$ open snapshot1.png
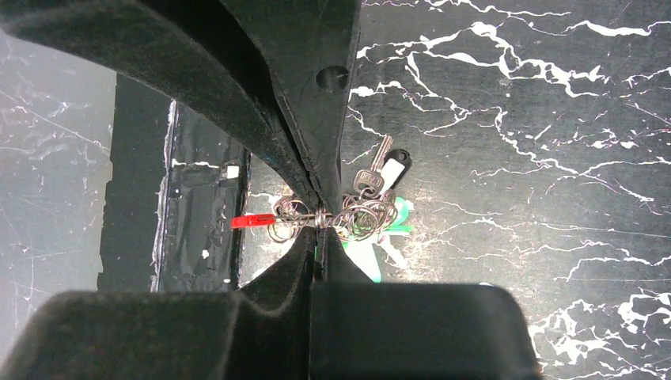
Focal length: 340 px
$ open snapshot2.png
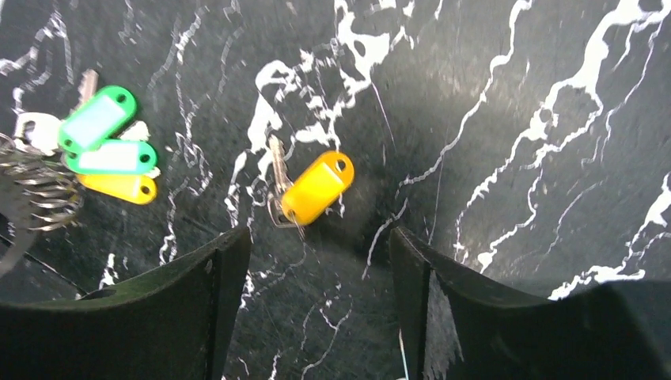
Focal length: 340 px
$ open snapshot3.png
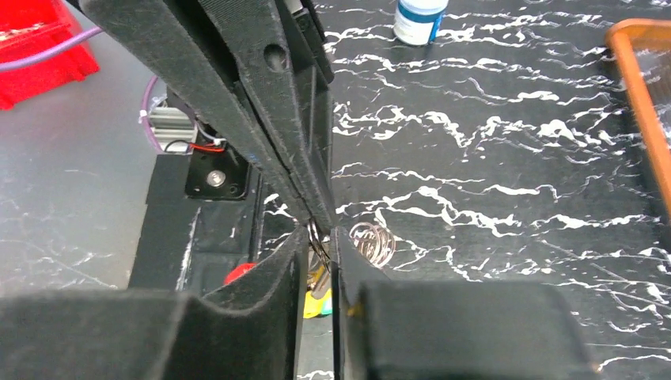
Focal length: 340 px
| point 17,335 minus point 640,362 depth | -292 millimetres. |
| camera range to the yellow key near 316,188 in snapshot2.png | 185 millimetres. |
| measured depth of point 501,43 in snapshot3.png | 488 millimetres. |
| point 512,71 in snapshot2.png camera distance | 158 millimetres. |
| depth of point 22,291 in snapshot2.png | 277 millimetres. |
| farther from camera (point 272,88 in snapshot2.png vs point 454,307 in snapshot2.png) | Point 272,88 in snapshot2.png. |
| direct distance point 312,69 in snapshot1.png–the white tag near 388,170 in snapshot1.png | 214 millimetres. |
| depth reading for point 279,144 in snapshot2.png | 193 millimetres. |
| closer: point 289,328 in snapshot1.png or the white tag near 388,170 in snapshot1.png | Point 289,328 in snapshot1.png. |
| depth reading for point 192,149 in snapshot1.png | 297 millimetres. |
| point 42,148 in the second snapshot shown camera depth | 206 millimetres. |
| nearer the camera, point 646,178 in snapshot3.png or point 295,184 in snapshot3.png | Point 295,184 in snapshot3.png. |
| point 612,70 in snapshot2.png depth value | 149 millimetres. |
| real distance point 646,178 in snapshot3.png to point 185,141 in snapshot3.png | 553 millimetres. |
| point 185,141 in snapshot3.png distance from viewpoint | 412 millimetres. |
